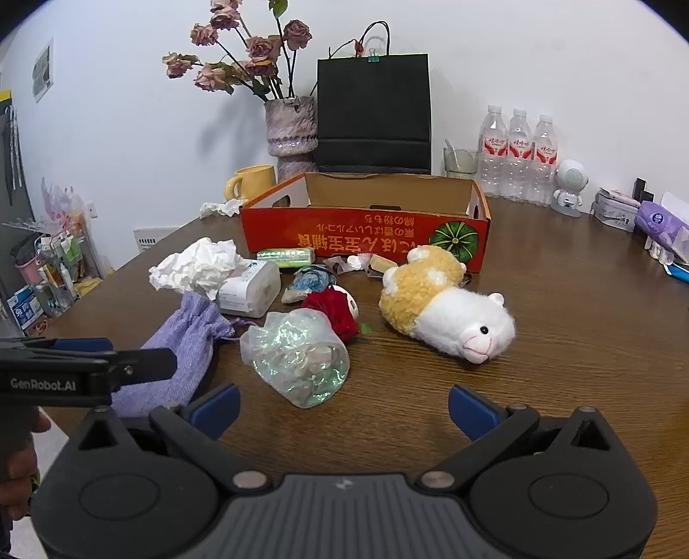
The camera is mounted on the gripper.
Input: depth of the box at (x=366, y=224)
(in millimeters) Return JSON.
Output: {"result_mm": 378}
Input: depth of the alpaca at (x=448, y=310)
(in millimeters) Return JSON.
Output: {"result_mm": 243}
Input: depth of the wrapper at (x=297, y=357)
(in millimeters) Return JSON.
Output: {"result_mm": 206}
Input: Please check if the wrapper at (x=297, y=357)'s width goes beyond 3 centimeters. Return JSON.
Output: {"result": true}
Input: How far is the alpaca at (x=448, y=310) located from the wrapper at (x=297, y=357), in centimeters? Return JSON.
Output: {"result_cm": 12.2}
